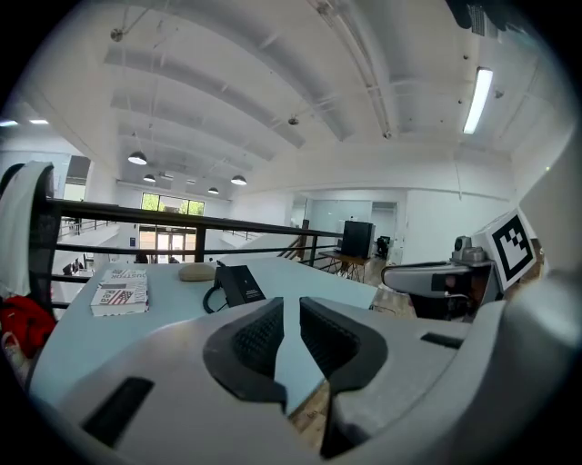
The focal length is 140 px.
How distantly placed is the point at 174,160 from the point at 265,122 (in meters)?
4.298

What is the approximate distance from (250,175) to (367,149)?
15.898 feet

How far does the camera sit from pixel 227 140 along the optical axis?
3.696 m

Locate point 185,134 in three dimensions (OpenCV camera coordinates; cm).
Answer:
(-339.1, -309.6, 318.7)

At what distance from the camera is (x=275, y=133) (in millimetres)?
3576

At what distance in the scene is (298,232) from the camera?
1.547 m

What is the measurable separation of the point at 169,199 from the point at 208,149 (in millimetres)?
3034

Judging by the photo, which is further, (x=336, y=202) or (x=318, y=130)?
(x=336, y=202)

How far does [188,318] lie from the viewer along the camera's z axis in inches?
11.34

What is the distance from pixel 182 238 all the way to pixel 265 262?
7.031m

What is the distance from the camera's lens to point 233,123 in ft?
10.437

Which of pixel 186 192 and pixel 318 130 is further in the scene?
pixel 186 192

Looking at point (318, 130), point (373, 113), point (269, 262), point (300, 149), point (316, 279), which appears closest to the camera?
point (316, 279)

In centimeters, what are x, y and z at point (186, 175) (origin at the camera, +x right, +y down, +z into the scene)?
(-472.7, -251.4, 503.6)

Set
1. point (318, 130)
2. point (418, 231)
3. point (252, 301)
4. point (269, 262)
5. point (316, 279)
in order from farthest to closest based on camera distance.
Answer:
point (318, 130) > point (418, 231) > point (269, 262) > point (316, 279) > point (252, 301)

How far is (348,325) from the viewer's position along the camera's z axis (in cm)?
6.1

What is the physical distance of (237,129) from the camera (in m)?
3.439

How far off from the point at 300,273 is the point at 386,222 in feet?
16.813

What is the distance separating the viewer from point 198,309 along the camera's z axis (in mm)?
339

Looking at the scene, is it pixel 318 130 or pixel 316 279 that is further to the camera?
pixel 318 130

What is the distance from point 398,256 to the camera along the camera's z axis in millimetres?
3272

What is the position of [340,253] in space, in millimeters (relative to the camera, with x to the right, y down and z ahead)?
(693, 322, 1905)

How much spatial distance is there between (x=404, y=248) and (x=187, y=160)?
26.271 ft
